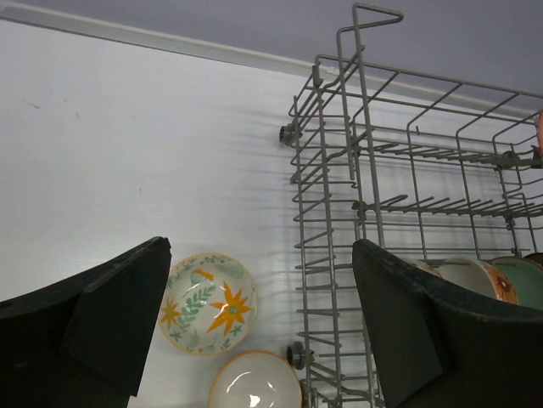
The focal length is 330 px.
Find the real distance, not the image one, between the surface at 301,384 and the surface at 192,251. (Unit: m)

0.232 metres

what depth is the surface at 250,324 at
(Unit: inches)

16.1 inches

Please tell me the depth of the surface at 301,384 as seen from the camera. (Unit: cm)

43.8 centimetres

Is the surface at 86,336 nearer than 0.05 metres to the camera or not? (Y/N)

N

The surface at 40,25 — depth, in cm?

49.7 centimetres

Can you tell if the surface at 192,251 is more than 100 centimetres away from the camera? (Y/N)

N

